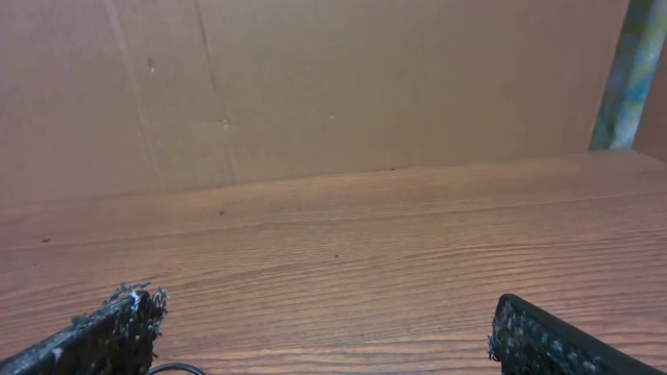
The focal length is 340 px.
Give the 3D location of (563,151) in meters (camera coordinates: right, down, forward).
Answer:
(0.426, -0.063, 0.616)

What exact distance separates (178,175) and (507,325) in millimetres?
644

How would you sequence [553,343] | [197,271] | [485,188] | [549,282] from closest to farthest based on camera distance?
[553,343] < [549,282] < [197,271] < [485,188]

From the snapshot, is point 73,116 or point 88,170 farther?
point 88,170

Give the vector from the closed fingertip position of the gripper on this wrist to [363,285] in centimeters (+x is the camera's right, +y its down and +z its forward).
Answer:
(3.5, 7.2, 26.6)

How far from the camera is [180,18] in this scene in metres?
0.53

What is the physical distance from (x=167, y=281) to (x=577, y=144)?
0.70 meters

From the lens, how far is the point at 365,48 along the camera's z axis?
54.6 cm

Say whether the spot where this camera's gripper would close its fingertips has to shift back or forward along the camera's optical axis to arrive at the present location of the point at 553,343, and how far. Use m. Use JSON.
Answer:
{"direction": "back", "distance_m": 0.023}

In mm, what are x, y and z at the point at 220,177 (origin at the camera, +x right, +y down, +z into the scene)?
(-209, -16, 639)

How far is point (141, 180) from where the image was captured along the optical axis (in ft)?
2.10

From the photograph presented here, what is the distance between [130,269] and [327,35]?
44.1 centimetres

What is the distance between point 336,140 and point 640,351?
0.47 metres

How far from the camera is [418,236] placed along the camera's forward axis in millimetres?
429

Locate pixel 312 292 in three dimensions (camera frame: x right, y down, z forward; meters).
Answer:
(-0.020, 0.114, 0.361)

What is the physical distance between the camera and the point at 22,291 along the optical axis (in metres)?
0.41

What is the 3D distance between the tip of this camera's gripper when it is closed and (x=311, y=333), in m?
0.24

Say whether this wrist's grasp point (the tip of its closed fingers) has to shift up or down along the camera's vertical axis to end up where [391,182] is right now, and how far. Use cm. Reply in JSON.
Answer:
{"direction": "up", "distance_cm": 4.0}

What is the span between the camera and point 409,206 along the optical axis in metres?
0.50

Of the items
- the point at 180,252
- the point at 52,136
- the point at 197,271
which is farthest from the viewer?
the point at 52,136

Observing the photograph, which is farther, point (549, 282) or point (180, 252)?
point (180, 252)

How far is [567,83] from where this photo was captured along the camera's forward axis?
56.6 cm

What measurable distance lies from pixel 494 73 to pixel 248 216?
0.47 meters

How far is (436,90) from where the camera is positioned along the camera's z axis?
57.2 centimetres

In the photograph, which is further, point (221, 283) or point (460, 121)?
point (460, 121)

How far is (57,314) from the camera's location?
14.52 inches

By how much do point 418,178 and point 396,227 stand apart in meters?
0.15
